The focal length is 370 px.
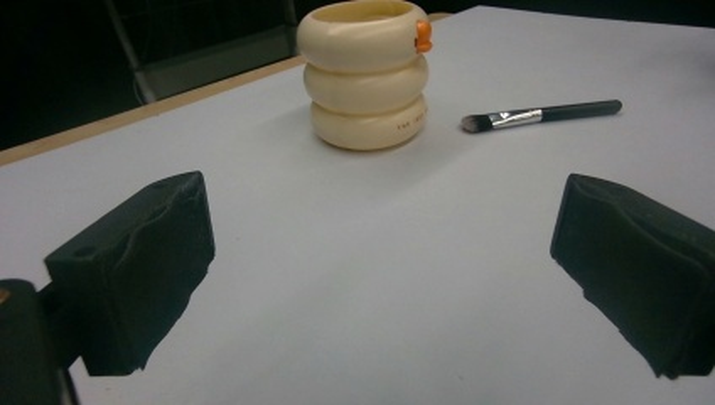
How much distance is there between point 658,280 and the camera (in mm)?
62

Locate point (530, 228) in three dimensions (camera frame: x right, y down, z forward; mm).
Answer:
(105, 16, 222)

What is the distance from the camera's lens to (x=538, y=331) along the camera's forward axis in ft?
0.557

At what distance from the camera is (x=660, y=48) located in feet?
1.464

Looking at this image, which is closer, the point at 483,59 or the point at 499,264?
the point at 499,264

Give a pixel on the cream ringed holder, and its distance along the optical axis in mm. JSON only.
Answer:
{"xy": [365, 75], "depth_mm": 265}

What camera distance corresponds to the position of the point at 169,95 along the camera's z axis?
5.312ft

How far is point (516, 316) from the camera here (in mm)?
177

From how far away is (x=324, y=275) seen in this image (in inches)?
8.07

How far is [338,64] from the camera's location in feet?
0.853

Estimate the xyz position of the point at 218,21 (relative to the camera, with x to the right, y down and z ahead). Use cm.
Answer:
(-62.7, -81.8, 163.7)

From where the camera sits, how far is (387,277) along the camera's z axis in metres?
0.201

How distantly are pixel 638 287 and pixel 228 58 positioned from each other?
1.914 metres

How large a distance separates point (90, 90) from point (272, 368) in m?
1.613

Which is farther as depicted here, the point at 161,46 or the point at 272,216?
the point at 161,46

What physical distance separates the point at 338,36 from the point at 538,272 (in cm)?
19.6

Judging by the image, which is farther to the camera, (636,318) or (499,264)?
(499,264)

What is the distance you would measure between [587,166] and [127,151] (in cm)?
39.3
